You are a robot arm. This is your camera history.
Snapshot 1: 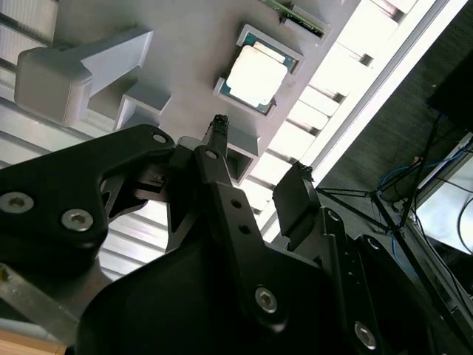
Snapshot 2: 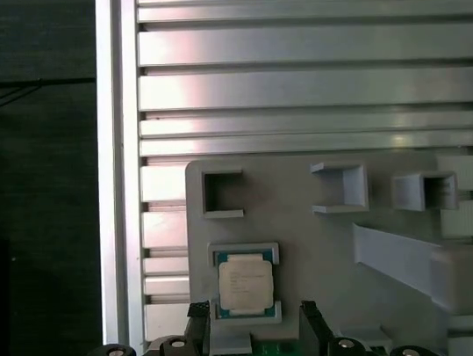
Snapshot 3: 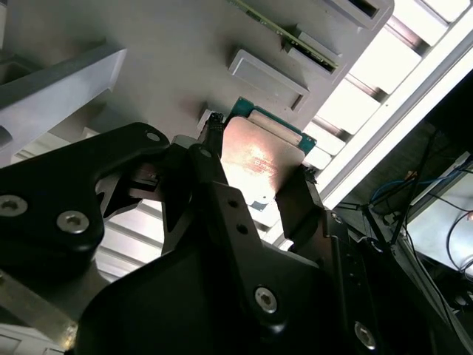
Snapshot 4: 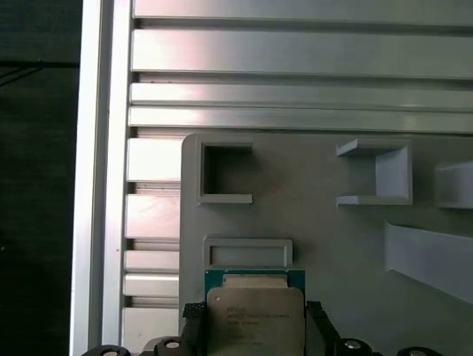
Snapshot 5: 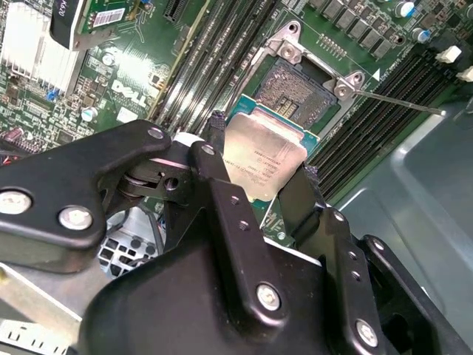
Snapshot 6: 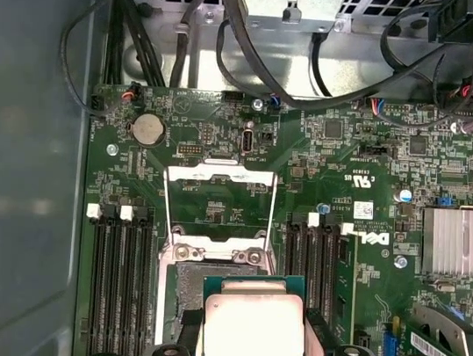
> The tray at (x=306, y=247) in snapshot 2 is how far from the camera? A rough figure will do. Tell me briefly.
30 cm from the camera.
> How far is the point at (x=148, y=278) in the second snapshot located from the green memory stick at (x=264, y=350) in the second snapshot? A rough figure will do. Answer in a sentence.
It's about 11 cm.
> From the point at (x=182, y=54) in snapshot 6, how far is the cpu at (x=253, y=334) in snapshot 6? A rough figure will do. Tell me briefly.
Looks like 19 cm.
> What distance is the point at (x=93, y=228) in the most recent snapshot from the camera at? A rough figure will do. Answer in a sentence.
I'd estimate 22 cm.
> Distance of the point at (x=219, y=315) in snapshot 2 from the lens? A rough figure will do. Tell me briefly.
Around 28 cm.
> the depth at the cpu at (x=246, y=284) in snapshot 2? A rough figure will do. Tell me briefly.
About 28 cm.
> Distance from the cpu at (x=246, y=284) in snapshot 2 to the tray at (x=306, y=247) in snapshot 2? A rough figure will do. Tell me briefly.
Straight line: 6 cm.
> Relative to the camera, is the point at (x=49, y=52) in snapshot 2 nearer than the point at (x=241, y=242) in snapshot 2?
no
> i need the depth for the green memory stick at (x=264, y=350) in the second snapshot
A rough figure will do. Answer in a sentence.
It's about 28 cm away.
